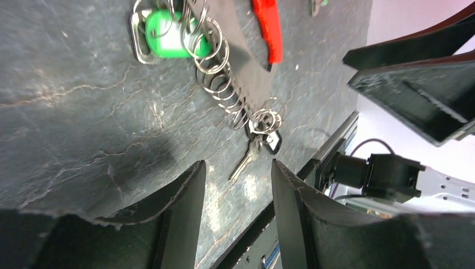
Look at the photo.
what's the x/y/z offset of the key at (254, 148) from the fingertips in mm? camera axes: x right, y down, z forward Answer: (14, -6, 78)
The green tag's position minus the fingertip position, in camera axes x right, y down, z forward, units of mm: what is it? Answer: (-36, -64, -28)
